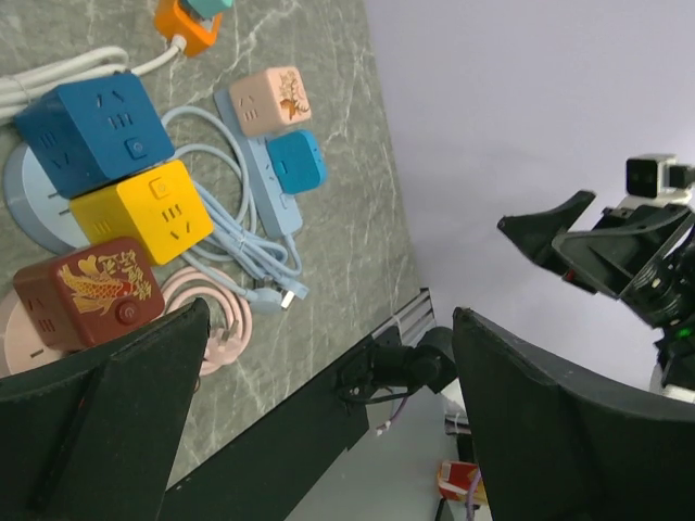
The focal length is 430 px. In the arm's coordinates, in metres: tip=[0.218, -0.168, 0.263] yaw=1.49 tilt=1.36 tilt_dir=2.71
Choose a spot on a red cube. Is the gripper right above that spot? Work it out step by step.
Red cube: pixel (90, 295)
Going straight down, the gripper lands at: (67, 337)
Gap right in the image ≈ 0.000 m
Gap up in the image ≈ 0.023 m
Image right, in the arm's axes = (cos(yaw), sin(yaw)) = (cos(1.49), sin(1.49)) = (0.081, 0.997)
Image up, in the arm's axes = (-sin(yaw), cos(yaw)) = (-0.997, 0.081)
Move = gap right * image right + gap up * image up = 0.000 * (0.081, 0.997) + 0.023 * (-0.997, 0.081) = (-0.023, 0.002) m
Goal = tip + move = (0.218, -0.168) + (-0.023, 0.002) = (0.195, -0.166) m
Distance to move = sqrt((-0.023)^2 + 0.002^2) = 0.023 m
Lined up (within 0.02 m)? 0.023 >= 0.02, so no
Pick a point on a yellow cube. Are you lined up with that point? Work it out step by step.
Yellow cube: pixel (155, 206)
Going straight down, the gripper lands at: (67, 337)
Gap right in the image ≈ 0.031 m
Gap up in the image ≈ 0.089 m
Image right, in the arm's axes = (cos(yaw), sin(yaw)) = (cos(1.49), sin(1.49)) = (0.081, 0.997)
Image up, in the arm's axes = (-sin(yaw), cos(yaw)) = (-0.997, 0.081)
Move = gap right * image right + gap up * image up = 0.031 * (0.081, 0.997) + 0.089 * (-0.997, 0.081) = (-0.086, 0.038) m
Goal = tip + move = (0.218, -0.168) + (-0.086, 0.038) = (0.132, -0.130) m
Distance to move = sqrt((-0.086)^2 + 0.038^2) = 0.094 m
Lined up (within 0.02 m)? 0.094 >= 0.02, so no
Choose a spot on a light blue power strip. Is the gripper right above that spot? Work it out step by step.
Light blue power strip: pixel (278, 211)
Going straight down, the gripper lands at: (67, 337)
Gap right in the image ≈ 0.216 m
Gap up in the image ≈ 0.166 m
Image right, in the arm's axes = (cos(yaw), sin(yaw)) = (cos(1.49), sin(1.49)) = (0.081, 0.997)
Image up, in the arm's axes = (-sin(yaw), cos(yaw)) = (-0.997, 0.081)
Move = gap right * image right + gap up * image up = 0.216 * (0.081, 0.997) + 0.166 * (-0.997, 0.081) = (-0.148, 0.229) m
Goal = tip + move = (0.218, -0.168) + (-0.148, 0.229) = (0.070, 0.061) m
Distance to move = sqrt((-0.148)^2 + 0.229^2) = 0.273 m
Lined up (within 0.02 m)? 0.273 >= 0.02, so no
